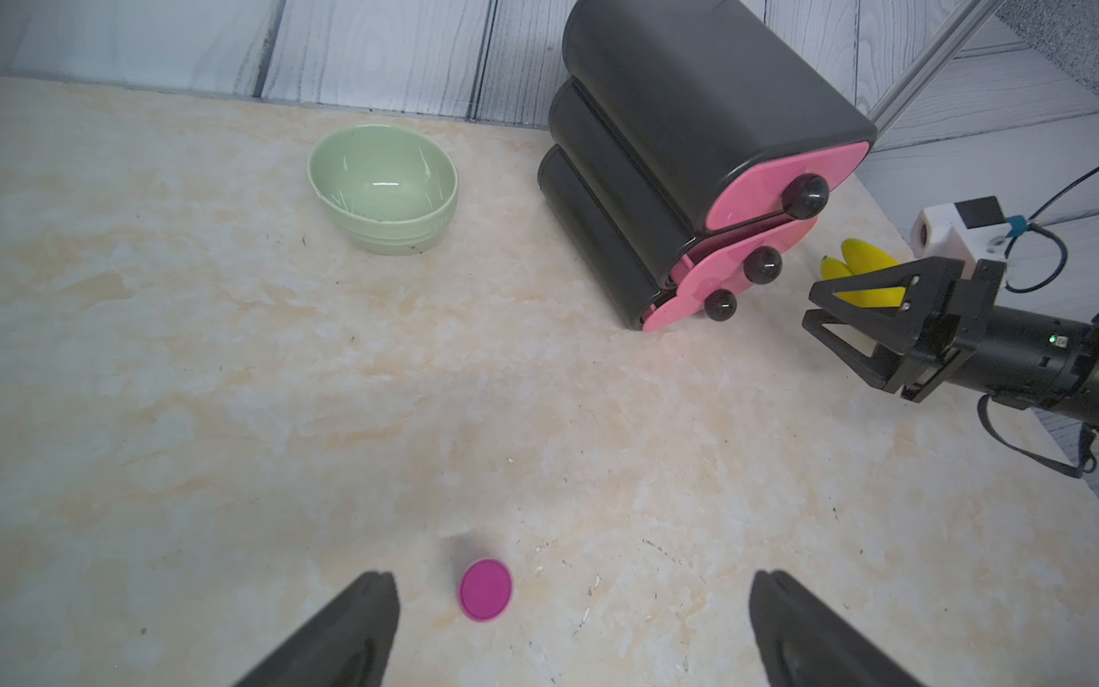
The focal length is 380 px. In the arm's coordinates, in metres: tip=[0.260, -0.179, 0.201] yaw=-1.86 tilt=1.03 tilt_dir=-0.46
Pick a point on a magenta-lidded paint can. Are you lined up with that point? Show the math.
Magenta-lidded paint can: at (486, 589)
Where the gripper would land, going straight down: (489, 594)
Gap right in the picture ≈ -0.002 m
Gap up in the picture ≈ 0.003 m
Picture right, in the arm's axes = (cos(yaw), sin(yaw)) = (cos(-1.86), sin(-1.86)) = (-0.285, -0.958)
Picture up, in the arm's axes = (-sin(yaw), cos(yaw)) = (0.958, -0.285)
Move = gap right * picture right + gap up * picture up = -0.002 * (-0.285, -0.958) + 0.003 * (0.958, -0.285) = (0.003, 0.001) m
Target = tip + move = (0.260, -0.179) + (0.003, 0.001) = (0.263, -0.178) m
Distance to move = sqrt(0.003^2 + 0.001^2) = 0.003 m
Lined up (within 0.02 m)? 0.003 < 0.02, so yes
